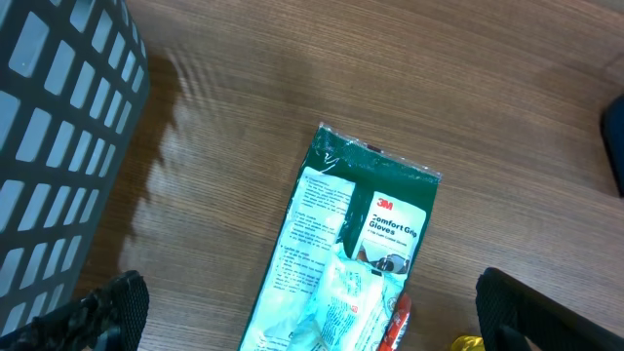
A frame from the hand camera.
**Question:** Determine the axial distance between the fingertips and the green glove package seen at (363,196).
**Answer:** The gripper's remaining advance to be level with the green glove package seen at (363,196) is 19.3 centimetres.

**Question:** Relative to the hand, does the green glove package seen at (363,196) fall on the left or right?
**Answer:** Relative to the end effector, the green glove package seen at (363,196) falls on the right.

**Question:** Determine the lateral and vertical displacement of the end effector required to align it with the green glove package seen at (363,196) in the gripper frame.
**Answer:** To line the gripper up with the green glove package seen at (363,196) in its own frame, it should move 4.8 centimetres right and 7.9 centimetres down.

